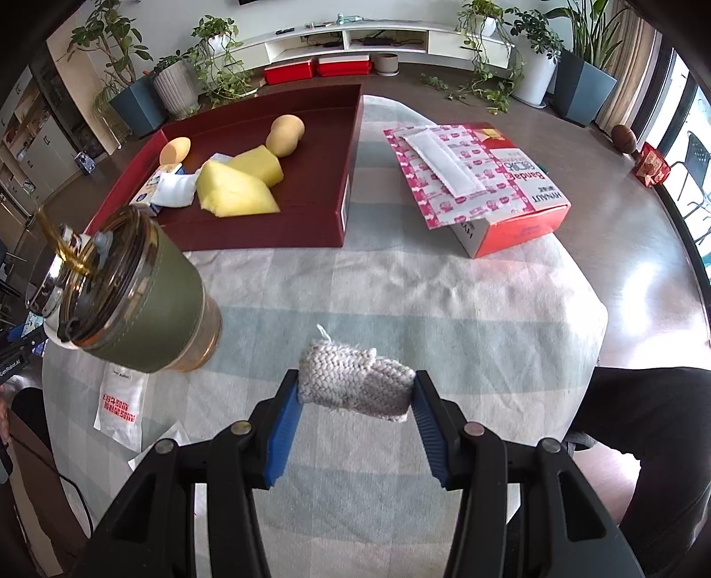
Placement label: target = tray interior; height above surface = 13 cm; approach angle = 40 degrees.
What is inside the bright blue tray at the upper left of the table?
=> The tray is dark red rather than bright blue, and it contains sponges and a few other small items.
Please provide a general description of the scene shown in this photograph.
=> Two black gripper jaws hold a small knitted item above a table covered with a checked cloth. On the table are a dark red tray of sponges and other small items, a green-sleeved vessel, a red and white box with a pink patterned packet on it, and some white packets. Potted plants and a low white cabinet stand in the background.
What distance separates the grey knitted roll near (355, 382) from the spot at (391, 517)? No need to be exact.
=> 11 cm
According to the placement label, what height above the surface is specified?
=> 13 cm
Camera-to-grey knitted roll near (355, 382) range? No need to be exact.
=> 11 cm
Let me know the depth of the red box near (502, 200). No need to be exact.
=> 16 cm
Need depth of the spot at (512, 447) from the camera. No need to be exact.
=> 7 cm
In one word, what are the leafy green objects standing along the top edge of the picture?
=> Plants
